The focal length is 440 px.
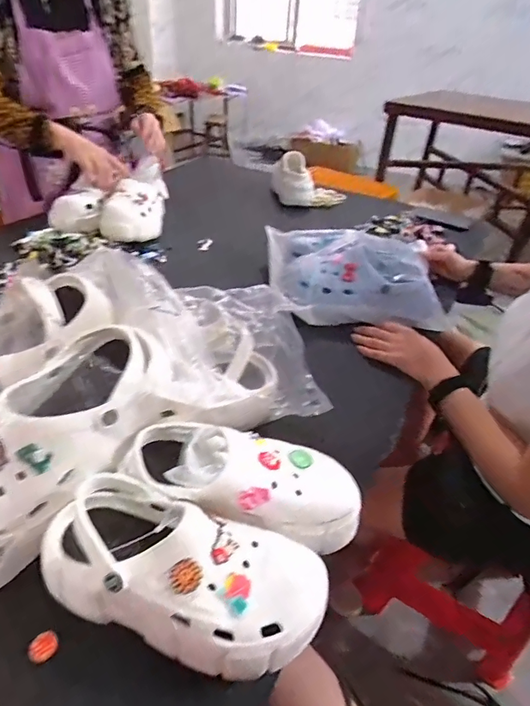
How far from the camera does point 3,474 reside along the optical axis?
15.46 inches

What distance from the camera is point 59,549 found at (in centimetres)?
37.8

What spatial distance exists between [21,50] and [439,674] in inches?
68.20

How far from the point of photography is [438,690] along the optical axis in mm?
1014

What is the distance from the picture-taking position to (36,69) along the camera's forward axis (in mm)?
972

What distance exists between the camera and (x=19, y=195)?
1.126 metres

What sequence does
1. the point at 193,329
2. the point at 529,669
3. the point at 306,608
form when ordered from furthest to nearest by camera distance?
1. the point at 529,669
2. the point at 193,329
3. the point at 306,608

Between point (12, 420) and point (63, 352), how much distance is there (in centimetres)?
8.5

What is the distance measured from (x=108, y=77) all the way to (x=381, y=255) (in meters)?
0.825

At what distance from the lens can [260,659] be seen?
1.098ft

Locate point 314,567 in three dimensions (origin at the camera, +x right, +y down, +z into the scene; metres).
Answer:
(0.044, 0.190, 0.387)

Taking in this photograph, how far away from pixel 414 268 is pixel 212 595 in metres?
0.600

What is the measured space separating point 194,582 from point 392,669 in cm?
99.2

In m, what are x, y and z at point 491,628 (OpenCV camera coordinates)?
(0.476, 0.579, 0.917)

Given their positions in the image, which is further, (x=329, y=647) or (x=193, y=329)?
(x=329, y=647)

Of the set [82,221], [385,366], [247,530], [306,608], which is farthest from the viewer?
[82,221]

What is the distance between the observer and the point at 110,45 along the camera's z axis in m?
1.073

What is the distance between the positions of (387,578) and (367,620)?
11.8 cm

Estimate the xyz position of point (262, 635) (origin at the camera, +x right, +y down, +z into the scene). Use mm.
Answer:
(-2, 217, 334)

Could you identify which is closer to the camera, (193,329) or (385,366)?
(193,329)

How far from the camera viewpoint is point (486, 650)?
1030 millimetres

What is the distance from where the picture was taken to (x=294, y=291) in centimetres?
78.0

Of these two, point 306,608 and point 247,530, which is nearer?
point 306,608
